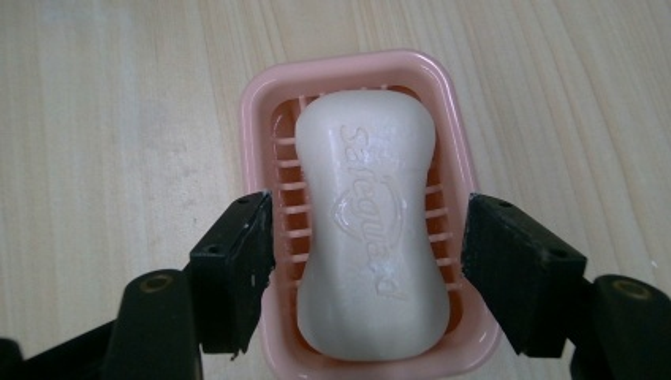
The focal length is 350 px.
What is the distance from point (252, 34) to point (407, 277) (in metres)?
0.14

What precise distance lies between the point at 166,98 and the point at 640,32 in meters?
0.24

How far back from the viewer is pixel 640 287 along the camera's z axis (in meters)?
0.06

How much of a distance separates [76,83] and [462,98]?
0.634 ft

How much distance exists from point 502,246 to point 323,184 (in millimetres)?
57

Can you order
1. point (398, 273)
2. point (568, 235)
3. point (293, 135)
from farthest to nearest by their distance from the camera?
1. point (568, 235)
2. point (293, 135)
3. point (398, 273)

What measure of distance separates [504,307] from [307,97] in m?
0.10

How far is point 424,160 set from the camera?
0.12 m

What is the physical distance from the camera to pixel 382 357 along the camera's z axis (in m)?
0.11

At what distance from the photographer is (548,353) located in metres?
0.07

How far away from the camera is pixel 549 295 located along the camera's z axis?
0.07 metres

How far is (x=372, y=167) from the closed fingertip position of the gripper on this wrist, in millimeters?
14

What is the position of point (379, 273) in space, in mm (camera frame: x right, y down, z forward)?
(14, 26, 106)

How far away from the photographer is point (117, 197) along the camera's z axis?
0.16m

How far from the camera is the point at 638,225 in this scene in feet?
0.52

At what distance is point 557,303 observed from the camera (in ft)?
0.22

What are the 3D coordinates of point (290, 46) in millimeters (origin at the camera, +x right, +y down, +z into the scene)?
(-23, -73, 175)

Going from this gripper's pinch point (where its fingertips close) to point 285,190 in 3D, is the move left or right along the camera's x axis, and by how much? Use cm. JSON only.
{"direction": "left", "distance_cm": 2.8}

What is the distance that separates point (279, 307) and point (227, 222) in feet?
0.17

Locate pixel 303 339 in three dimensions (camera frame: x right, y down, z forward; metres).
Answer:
(-0.011, 0.053, 0.121)

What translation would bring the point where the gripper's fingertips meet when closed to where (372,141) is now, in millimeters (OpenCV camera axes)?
(4, -22, 2)

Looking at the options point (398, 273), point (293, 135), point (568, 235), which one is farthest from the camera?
point (568, 235)

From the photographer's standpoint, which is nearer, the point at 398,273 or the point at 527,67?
the point at 398,273

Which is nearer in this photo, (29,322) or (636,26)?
(29,322)

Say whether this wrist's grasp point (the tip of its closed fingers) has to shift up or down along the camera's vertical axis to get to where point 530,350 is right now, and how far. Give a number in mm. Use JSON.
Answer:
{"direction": "down", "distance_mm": 27}

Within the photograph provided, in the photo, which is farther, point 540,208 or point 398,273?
point 540,208

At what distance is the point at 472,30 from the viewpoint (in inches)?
6.95
